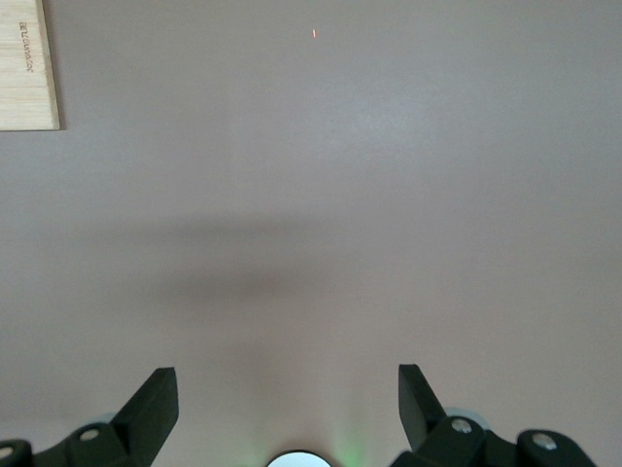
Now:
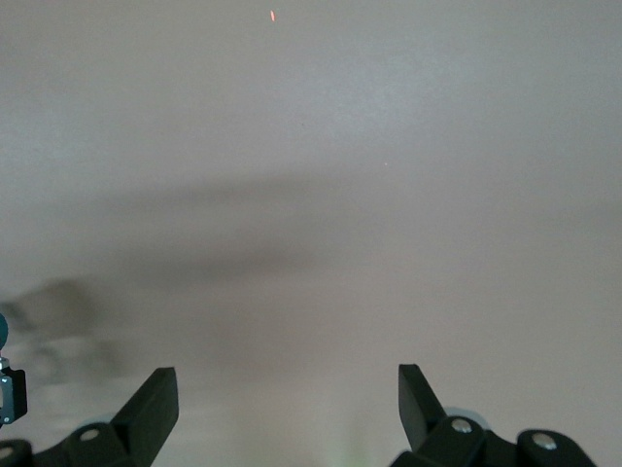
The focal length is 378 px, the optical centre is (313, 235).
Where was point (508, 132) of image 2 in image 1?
[500, 137]
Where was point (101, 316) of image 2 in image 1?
[149, 272]
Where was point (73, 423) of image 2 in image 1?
[112, 368]
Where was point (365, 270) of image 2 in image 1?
[377, 246]
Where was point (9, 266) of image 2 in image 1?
[78, 222]
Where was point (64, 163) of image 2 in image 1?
[136, 139]
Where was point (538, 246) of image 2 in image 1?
[523, 234]
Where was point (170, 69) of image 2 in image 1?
[231, 69]
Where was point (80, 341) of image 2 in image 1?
[128, 293]
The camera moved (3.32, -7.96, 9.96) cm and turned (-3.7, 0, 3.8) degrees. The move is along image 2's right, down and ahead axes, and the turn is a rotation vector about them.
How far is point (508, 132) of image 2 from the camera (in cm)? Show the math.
Match in image 1: (500, 137)
Lens distortion: small
Without the rotation = (500, 137) rotated by (3.7, 0, -3.8) degrees = (496, 98)
Parallax in y = 98 - 132 = -34 px
Pixels from centre = 98 - 235 = -137 px
Depth = (focal length * move down - pixels from centre * move ahead) / parallax = (378 * (-7.96) - (-137) * 9.96) / (-34) = (-3008.88 - (-1364.52)) / (-34) = -1644.36 / (-34) = 48.4 cm
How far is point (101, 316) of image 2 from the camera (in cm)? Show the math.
Match in image 1: (149, 272)
Lens distortion: small
Without the rotation = (149, 272) rotated by (3.7, 0, -3.8) degrees = (152, 258)
Parallax in y = 258 - 316 = -58 px
Pixels from centre = 258 - 235 = 23 px
Depth = (focal length * move down - pixels from centre * move ahead) / parallax = (378 * (-7.96) - 23 * 9.96) / (-58) = (-3008.88 - 229.08) / (-58) = -3237.96 / (-58) = 55.8 cm
